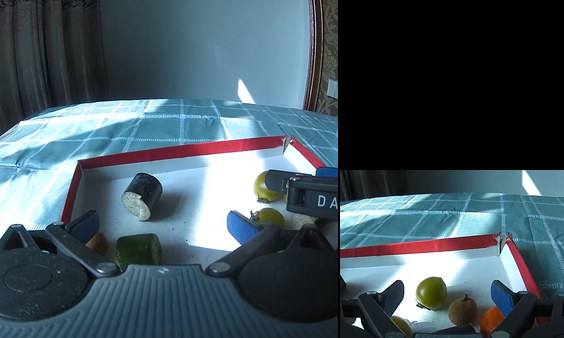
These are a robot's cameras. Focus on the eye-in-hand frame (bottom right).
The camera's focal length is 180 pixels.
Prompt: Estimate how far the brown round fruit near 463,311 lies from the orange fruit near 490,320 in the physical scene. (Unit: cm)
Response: Straight line: 3.0 centimeters.

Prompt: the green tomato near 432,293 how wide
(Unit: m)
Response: 0.033 meters wide.

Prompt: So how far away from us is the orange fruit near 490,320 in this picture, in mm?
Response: 138 millimeters from the camera.

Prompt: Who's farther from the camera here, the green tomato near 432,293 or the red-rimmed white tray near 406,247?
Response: I'd go with the red-rimmed white tray.

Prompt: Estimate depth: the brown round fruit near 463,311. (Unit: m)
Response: Close to 0.159 meters.

